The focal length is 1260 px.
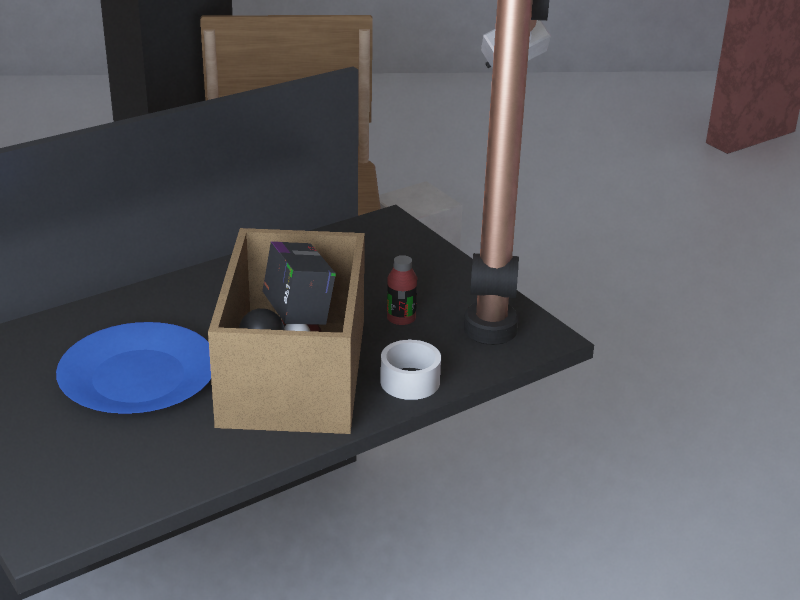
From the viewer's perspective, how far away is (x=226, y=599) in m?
2.587

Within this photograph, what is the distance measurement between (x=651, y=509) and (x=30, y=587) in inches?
64.17

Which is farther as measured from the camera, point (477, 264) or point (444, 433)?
point (444, 433)

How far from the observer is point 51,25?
15.768ft

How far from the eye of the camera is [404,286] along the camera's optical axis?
80.82 inches

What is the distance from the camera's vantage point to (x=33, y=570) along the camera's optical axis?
5.233ft

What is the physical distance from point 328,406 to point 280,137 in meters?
0.767

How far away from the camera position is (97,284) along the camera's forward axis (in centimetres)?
232.8

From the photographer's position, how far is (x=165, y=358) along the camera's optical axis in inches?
78.27

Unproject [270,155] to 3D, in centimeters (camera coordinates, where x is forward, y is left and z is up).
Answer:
(242.0, 25.0, 27.8)

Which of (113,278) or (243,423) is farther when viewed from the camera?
(113,278)

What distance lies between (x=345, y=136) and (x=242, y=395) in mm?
840

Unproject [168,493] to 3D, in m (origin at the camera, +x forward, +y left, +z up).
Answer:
(1.724, 0.318, -0.266)

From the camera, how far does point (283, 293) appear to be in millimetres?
1868

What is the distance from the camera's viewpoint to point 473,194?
4.141m

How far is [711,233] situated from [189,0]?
1.822 meters

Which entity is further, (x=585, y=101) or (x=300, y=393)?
(x=585, y=101)
